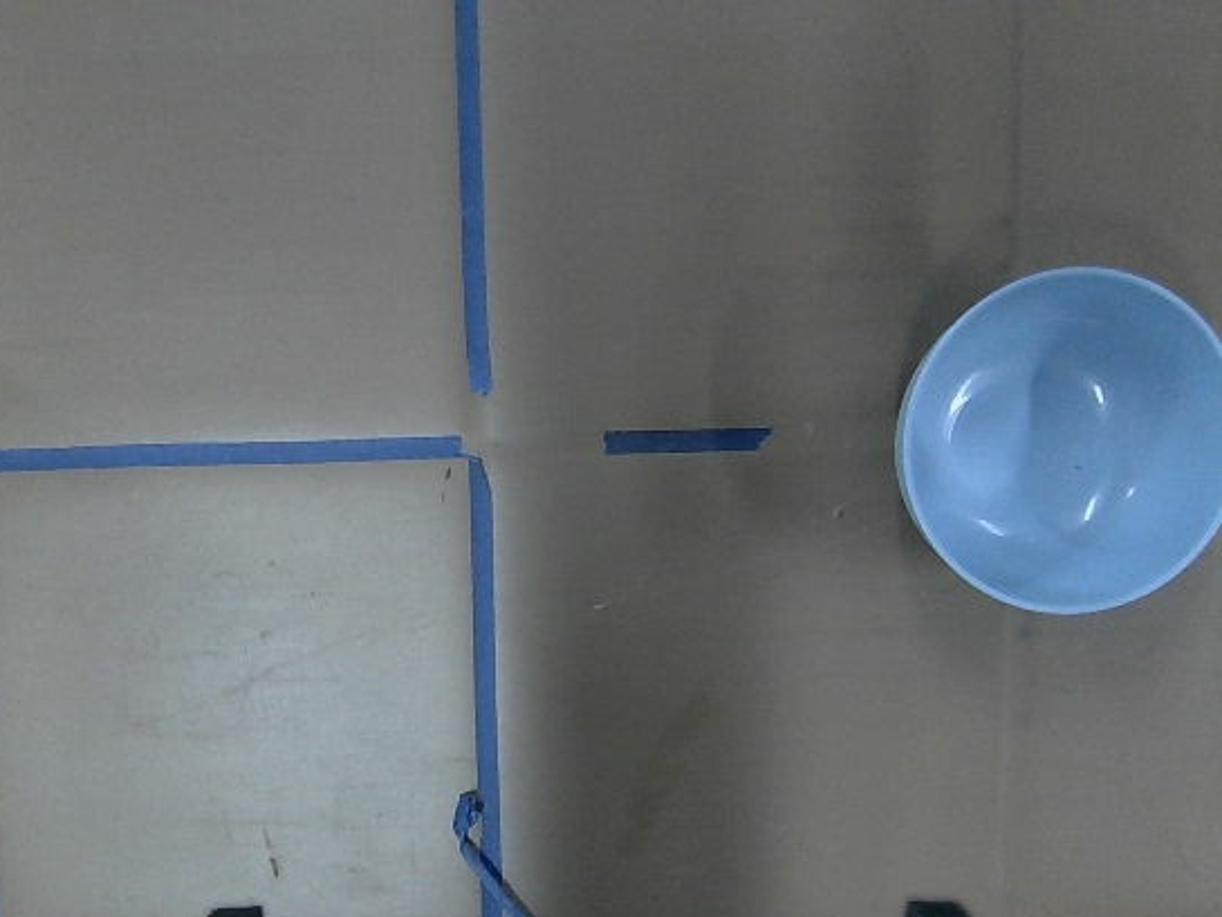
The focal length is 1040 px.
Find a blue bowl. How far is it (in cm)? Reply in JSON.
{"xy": [1059, 424], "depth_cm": 45.1}
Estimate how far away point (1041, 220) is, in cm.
45.2
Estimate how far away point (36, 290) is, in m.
0.458
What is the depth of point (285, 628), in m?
0.474
